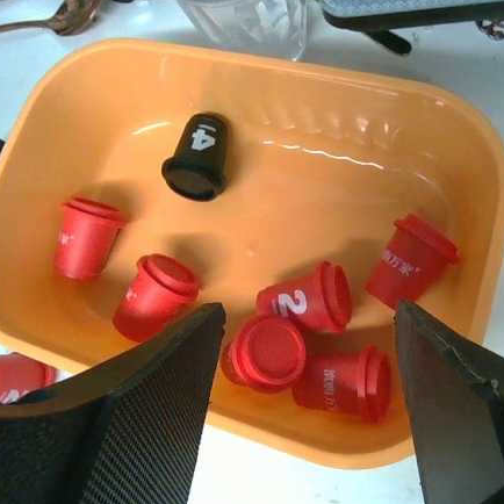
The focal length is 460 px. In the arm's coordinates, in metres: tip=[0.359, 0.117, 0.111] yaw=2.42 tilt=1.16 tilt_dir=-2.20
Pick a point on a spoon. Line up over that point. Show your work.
Spoon: pixel (74, 16)
Going straight down, the gripper lands at: (335, 343)
Error right in the picture ≈ -0.176 m
Error up in the picture ≈ 0.224 m
Picture right, in the arm's axes = (cos(yaw), sin(yaw)) = (cos(2.42), sin(2.42)) = (-0.751, 0.661)
Picture up, in the arm's axes = (-sin(yaw), cos(yaw)) = (-0.661, -0.751)
Move = error right × picture right + error up × picture up = -0.176 × (-0.751, 0.661) + 0.224 × (-0.661, -0.751) = (-0.016, -0.285) m
Goal = tip + move = (0.359, 0.117) + (-0.016, -0.285) = (0.343, -0.168) m
Distance to move = √((-0.016)² + (-0.285)²) = 0.285 m
Lined up to begin with (within 0.02 m)? 0.285 ≥ 0.02, so no
